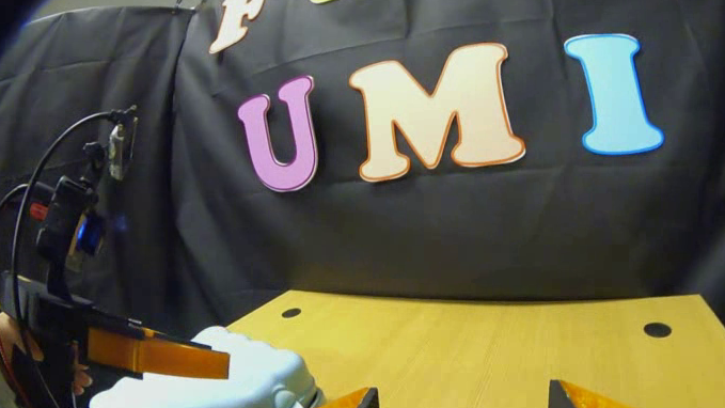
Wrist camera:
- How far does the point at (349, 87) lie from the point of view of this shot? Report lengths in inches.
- 31.1 in
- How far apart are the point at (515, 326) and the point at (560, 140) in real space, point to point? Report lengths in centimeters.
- 43.7 cm
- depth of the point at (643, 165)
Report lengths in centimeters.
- 51.9 cm
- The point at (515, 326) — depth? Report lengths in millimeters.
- 560 mm
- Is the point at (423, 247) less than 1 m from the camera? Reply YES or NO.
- YES
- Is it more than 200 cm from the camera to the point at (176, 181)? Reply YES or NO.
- NO
